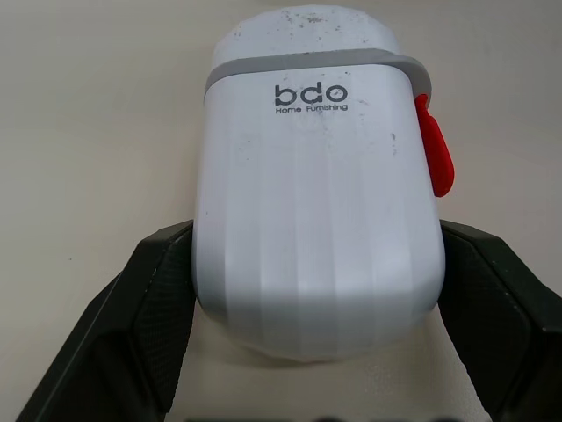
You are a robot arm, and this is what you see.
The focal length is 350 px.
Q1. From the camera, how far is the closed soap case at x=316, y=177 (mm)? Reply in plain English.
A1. From the lens, the closed soap case at x=316, y=177 is about 78mm away.

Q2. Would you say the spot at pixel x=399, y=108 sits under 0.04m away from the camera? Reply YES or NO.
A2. NO

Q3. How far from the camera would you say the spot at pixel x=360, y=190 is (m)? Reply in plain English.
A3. From the viewpoint of this photo, the spot at pixel x=360, y=190 is 0.076m away.

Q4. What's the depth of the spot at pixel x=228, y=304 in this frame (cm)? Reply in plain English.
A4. From where the picture was taken, the spot at pixel x=228, y=304 is about 7.1cm away.

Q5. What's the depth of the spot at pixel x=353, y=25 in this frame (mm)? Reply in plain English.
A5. The spot at pixel x=353, y=25 sits 98mm from the camera.

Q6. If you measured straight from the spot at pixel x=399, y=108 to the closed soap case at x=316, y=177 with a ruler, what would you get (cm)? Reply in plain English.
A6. A string stretched from the spot at pixel x=399, y=108 to the closed soap case at x=316, y=177 would measure 3.0cm.

